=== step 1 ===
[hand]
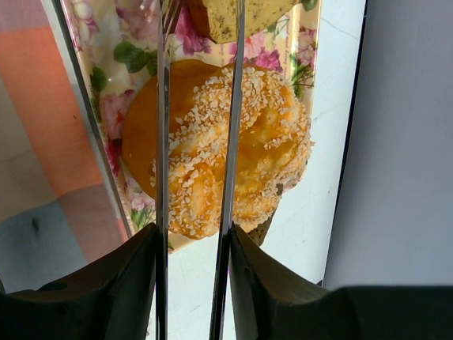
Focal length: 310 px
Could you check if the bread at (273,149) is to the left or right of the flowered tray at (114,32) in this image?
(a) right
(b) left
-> (a) right
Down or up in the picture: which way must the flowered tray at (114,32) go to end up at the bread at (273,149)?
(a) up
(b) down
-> (b) down
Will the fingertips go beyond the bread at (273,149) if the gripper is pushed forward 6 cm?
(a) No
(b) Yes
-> (a) No
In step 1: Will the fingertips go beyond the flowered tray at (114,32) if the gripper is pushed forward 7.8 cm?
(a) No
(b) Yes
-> (a) No
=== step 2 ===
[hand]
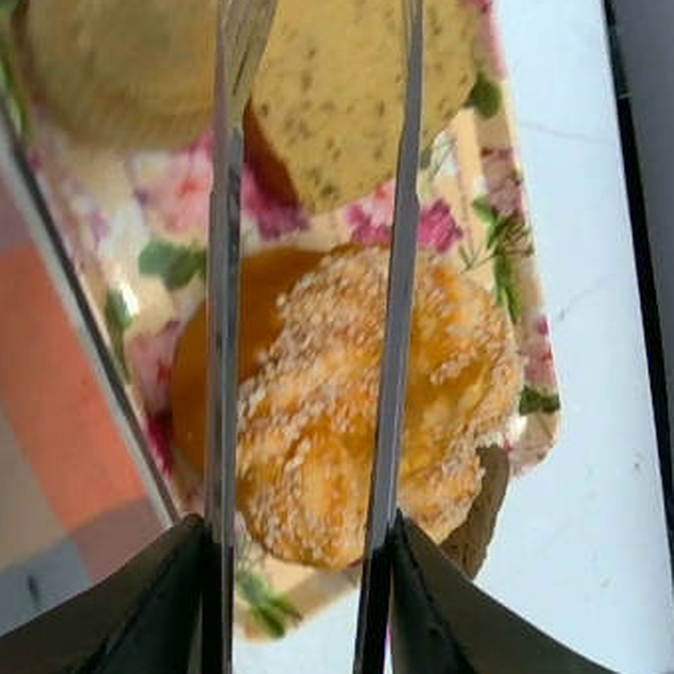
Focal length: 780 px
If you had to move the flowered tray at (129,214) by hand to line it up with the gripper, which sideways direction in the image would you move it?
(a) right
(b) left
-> (a) right
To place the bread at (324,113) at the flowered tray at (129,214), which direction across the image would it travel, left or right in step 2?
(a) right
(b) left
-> (b) left
